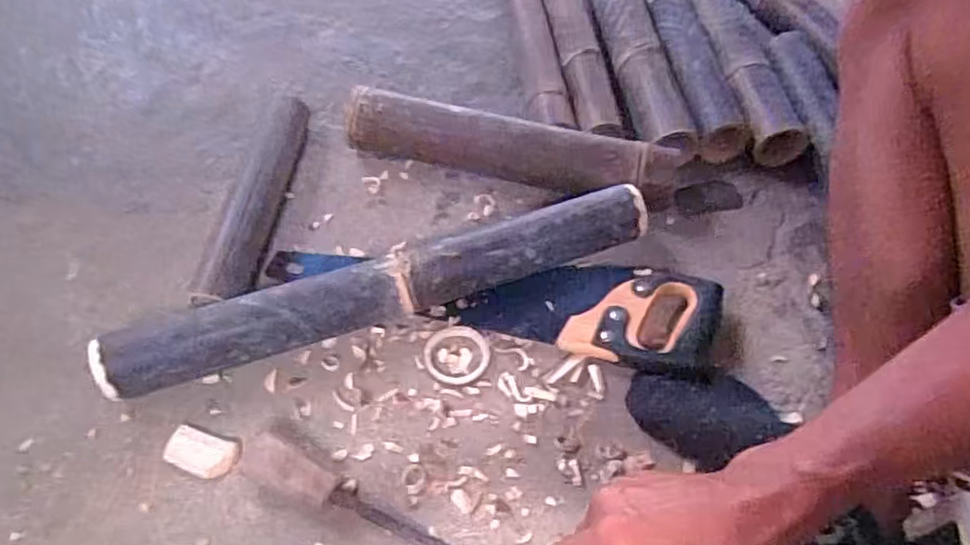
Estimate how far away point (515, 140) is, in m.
0.735
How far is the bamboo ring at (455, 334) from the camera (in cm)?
65.7
